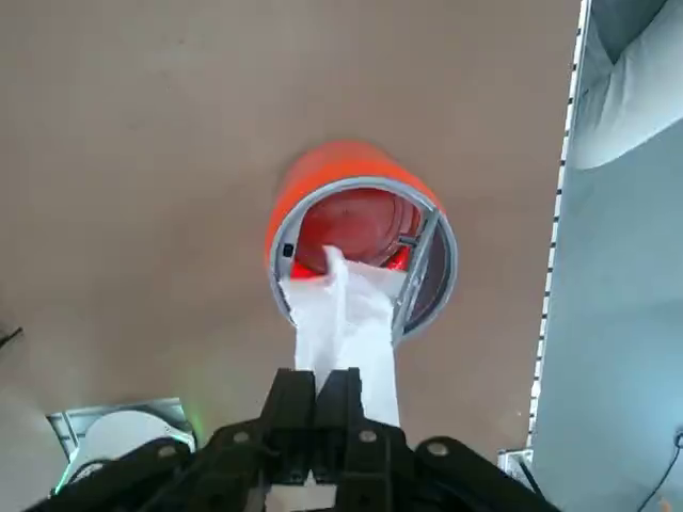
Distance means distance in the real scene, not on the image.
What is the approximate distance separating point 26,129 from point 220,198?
23.3 cm

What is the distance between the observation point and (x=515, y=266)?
1.971ft

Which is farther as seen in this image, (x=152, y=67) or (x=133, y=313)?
(x=133, y=313)

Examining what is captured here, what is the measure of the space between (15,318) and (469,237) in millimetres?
639

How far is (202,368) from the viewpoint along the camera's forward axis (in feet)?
2.026

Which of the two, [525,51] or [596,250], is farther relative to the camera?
[596,250]

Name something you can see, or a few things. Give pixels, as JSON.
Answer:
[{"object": "white tissue", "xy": [368, 346]}]

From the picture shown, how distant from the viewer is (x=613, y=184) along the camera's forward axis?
1334 mm

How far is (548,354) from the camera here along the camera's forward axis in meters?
1.549

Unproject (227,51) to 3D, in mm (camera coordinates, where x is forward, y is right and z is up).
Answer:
(471, -134, 240)

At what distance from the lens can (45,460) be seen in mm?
654

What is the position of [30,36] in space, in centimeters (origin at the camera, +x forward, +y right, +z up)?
(45.0, -34.5, 24.5)

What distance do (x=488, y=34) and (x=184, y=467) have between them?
0.545 metres

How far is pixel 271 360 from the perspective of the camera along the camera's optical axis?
0.623m

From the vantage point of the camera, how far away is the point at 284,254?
1.166 ft

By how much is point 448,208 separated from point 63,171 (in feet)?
1.613

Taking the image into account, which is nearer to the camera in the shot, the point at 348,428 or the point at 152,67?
the point at 348,428

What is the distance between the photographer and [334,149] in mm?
454
